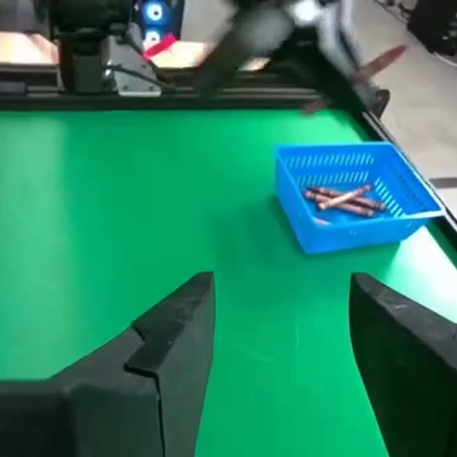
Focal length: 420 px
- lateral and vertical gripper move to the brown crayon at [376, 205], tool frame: Right 130 millimetres, down 88 millimetres
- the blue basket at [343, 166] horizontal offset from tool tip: Right 93 millimetres
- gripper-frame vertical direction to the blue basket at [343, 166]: Down
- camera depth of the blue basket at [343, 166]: 469 millimetres
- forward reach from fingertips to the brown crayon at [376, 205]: 352 millimetres
